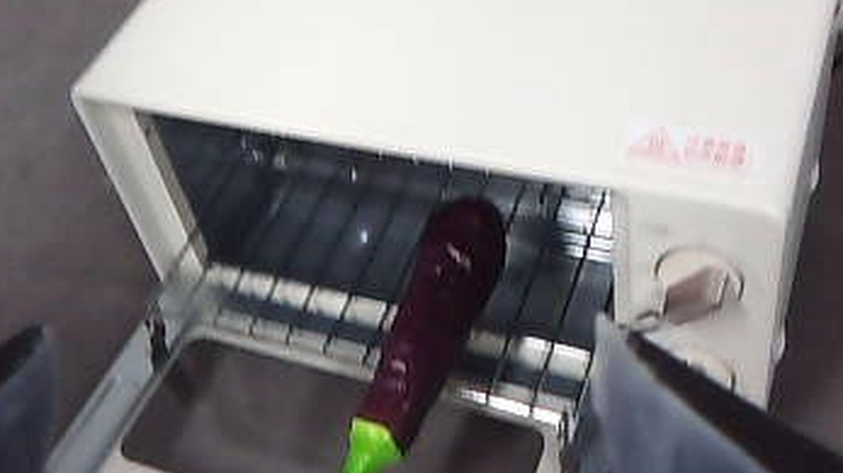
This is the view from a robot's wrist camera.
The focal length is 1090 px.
- In this picture, the eggplant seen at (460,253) is left of the gripper or right?
- Right, no doubt.
- How far must the jaws travel forward to reach the level of the eggplant, in inches?
- 15.1 inches from the fingertips.
